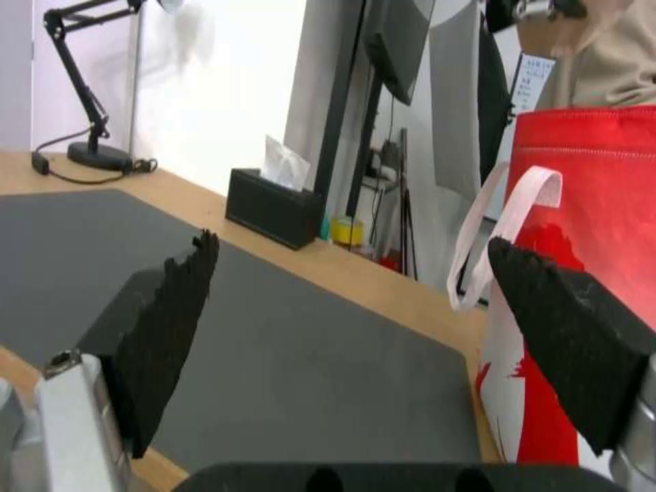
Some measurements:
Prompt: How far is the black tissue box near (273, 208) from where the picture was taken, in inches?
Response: 30.1 in

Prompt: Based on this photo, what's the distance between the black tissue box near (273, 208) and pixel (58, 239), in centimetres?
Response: 39.1 cm

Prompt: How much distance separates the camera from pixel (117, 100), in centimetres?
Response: 103.7 cm

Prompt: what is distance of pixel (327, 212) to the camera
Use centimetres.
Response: 120.8 cm

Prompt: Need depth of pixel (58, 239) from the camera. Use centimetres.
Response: 49.4 cm

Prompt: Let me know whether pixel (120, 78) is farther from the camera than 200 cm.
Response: no

